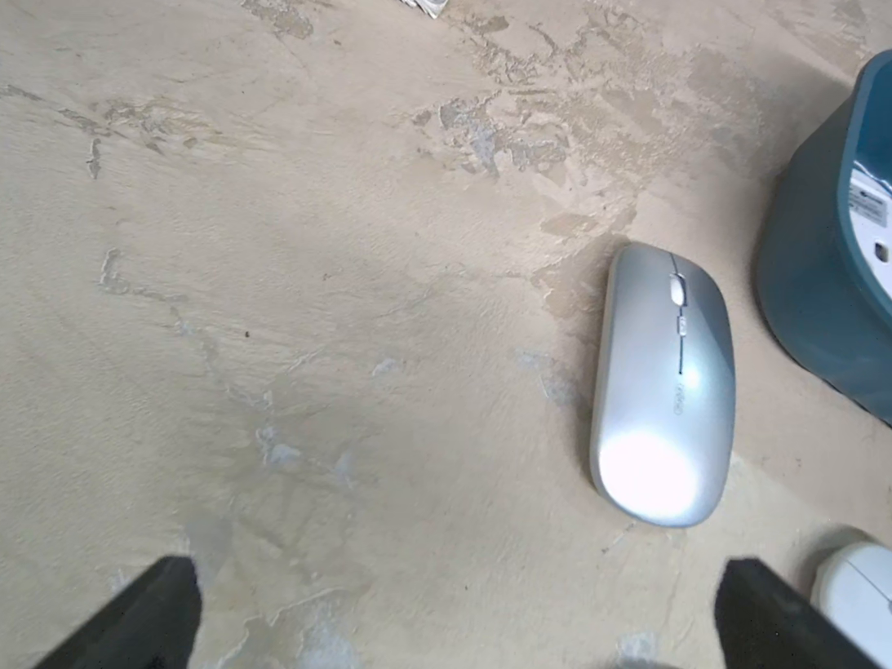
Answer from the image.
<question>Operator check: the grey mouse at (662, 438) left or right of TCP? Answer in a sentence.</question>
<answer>Relative to my fingers, the grey mouse at (662, 438) is on my right.</answer>
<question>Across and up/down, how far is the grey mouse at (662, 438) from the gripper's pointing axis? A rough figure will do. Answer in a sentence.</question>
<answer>To line the gripper up with the grey mouse at (662, 438) in its own frame, it should move 7 centimetres right and 5 centimetres down.</answer>
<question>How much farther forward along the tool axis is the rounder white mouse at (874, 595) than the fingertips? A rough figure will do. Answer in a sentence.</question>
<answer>Along where the gripper points, the separation between its tips and the rounder white mouse at (874, 595) is 7 centimetres.</answer>
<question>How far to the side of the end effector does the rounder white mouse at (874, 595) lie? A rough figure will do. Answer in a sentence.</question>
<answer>The lateral shift required before the jaws line up with the rounder white mouse at (874, 595) is 15 centimetres right.</answer>
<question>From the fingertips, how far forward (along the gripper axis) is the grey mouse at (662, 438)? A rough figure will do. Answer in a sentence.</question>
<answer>Moving straight along its axis, the tool tip reaches the level of the grey mouse at (662, 438) after 9 centimetres.</answer>
